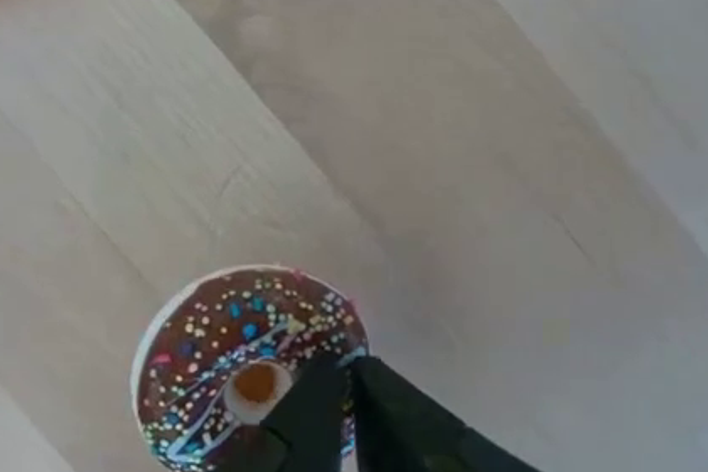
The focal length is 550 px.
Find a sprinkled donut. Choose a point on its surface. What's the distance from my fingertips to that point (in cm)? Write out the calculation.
Where the fingertips would meet: at (353, 392), depth: about 10.9 cm
Sprinkled donut: at (257, 317), depth: about 10.6 cm
Ahead = object depth - fingertip depth = 10.6 - 10.9 = -0.3 cm
Right of the fingertips: about -1.9 cm
Down from the fingertips: about -1.5 cm
Total distance = sqrt(ahead^2 + right^2 + down^2) = sqrt((-0.3)^2 + (-1.9)^2 + (-1.5)^2) = 2.4 cm
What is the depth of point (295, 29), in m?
0.12
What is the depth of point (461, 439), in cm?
7.1
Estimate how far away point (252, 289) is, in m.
0.11
